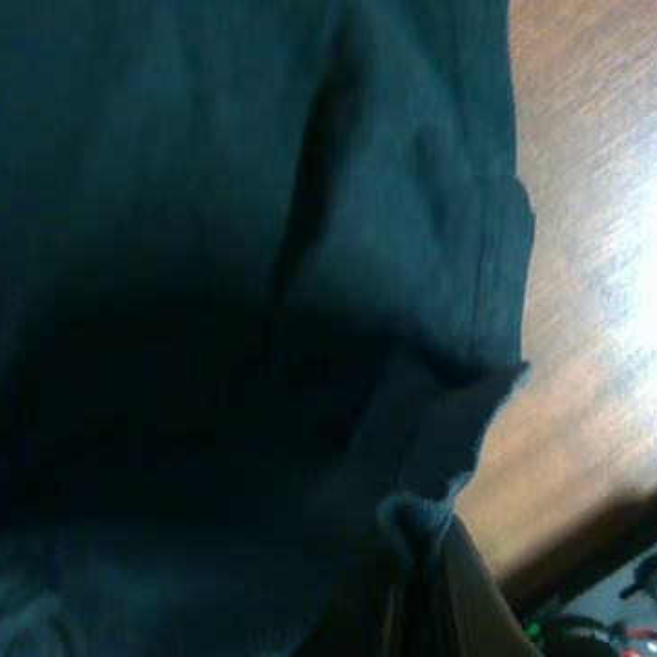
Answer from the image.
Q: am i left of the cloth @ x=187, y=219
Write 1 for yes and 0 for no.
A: 0
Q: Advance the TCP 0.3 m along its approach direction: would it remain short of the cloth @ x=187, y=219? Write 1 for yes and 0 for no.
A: 0
